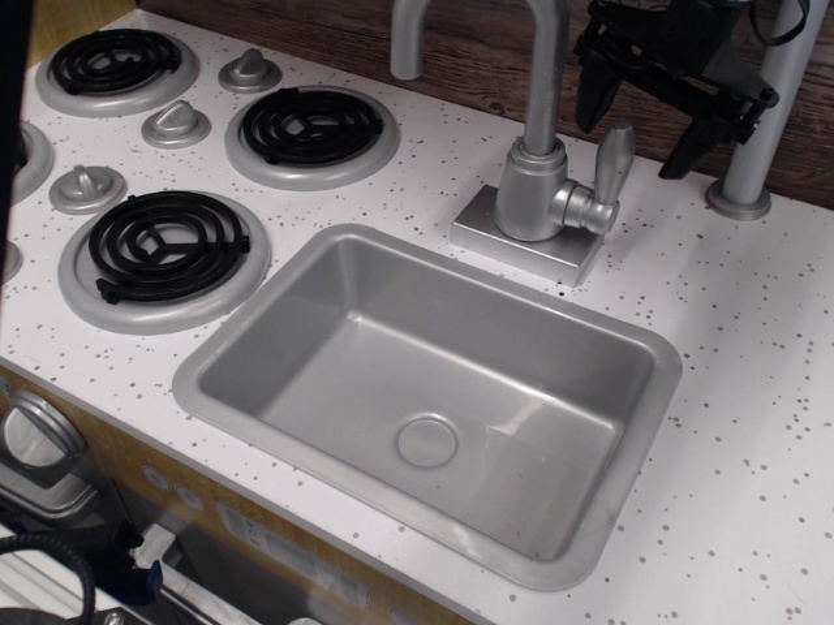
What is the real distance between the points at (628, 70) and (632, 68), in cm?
0.3
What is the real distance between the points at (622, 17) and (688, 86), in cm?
4.9
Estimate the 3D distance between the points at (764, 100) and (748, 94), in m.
0.008
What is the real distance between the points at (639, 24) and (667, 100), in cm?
4.2
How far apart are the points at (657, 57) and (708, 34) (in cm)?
2.8
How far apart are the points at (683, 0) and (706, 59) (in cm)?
3.1
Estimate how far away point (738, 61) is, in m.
0.393
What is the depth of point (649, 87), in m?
0.411
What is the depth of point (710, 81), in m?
0.383
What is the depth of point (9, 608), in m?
0.260
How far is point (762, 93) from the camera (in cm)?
38.3
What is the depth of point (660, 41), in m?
0.382
